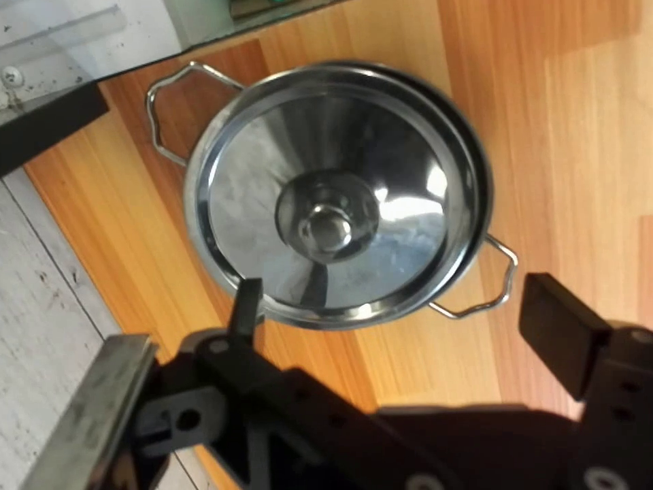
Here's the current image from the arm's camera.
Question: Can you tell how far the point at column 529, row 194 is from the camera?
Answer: The point at column 529, row 194 appears at a camera distance of 191 millimetres.

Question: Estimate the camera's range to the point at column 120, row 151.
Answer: Looking through the camera, the point at column 120, row 151 is about 196 millimetres away.

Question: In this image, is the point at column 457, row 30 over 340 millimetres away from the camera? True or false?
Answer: False

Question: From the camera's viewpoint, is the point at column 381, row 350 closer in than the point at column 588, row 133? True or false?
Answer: False

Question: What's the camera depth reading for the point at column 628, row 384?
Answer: The distance from the camera to the point at column 628, row 384 is 94 millimetres.

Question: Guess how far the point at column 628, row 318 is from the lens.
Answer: The point at column 628, row 318 lies at roughly 214 millimetres from the camera.

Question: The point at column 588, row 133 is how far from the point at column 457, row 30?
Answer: Measured point to point, the point at column 457, row 30 and the point at column 588, row 133 are 59 millimetres apart.

